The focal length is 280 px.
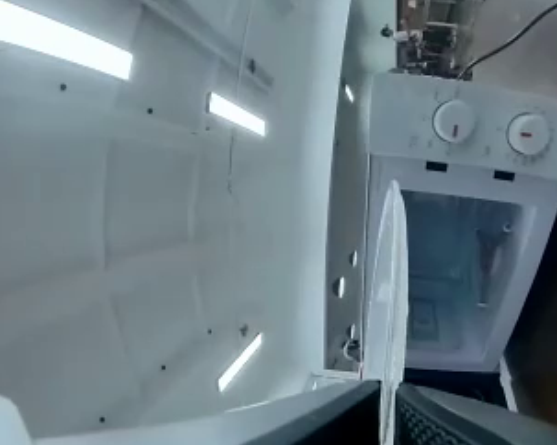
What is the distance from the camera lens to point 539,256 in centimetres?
24.2

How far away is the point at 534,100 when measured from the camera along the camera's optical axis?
0.175m

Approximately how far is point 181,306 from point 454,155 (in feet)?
13.851

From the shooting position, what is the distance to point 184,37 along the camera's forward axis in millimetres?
3306

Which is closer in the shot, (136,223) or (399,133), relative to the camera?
(399,133)

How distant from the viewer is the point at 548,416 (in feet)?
0.609

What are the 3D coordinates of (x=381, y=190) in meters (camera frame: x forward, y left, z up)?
(0.305, -0.114, 0.039)

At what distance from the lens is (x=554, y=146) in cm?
17.8

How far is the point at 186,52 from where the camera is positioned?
134.24 inches

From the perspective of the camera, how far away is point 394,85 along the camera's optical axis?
23.3 centimetres

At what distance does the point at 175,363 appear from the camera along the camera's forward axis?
3795 mm

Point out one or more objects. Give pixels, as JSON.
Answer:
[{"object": "plate", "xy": [386, 278]}]

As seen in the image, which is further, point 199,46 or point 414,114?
point 199,46

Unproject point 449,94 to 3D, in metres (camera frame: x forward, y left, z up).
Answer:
(0.212, -0.145, 0.123)

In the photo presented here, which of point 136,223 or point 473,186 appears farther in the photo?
point 136,223

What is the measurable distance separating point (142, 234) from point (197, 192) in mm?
1024

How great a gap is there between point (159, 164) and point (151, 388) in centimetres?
270.1

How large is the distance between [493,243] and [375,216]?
0.811 ft
